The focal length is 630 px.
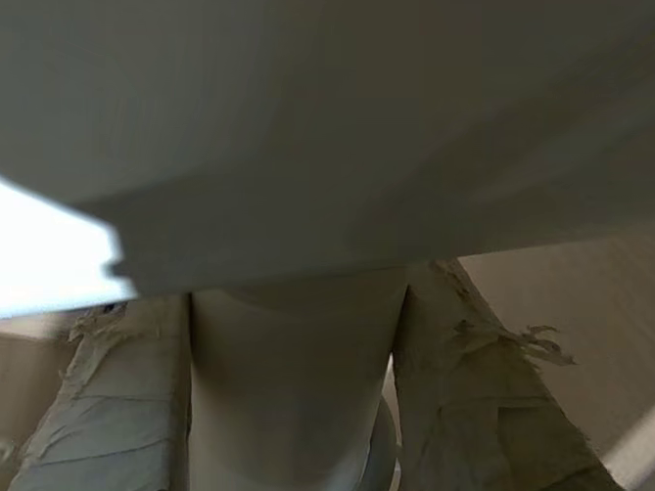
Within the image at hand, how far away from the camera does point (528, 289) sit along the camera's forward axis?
212 millimetres

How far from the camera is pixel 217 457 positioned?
11.8 centimetres

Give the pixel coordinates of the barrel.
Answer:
(290,86)

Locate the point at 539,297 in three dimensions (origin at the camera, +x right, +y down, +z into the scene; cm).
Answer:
(6.4, 1.6, 20.4)

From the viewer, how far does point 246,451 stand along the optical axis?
11.6 cm

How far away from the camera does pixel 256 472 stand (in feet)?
0.391

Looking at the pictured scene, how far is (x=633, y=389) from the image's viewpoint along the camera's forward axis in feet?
0.543

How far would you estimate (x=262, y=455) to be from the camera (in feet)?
0.382

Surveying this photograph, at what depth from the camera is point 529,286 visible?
21.0cm

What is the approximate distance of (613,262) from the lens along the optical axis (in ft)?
0.586
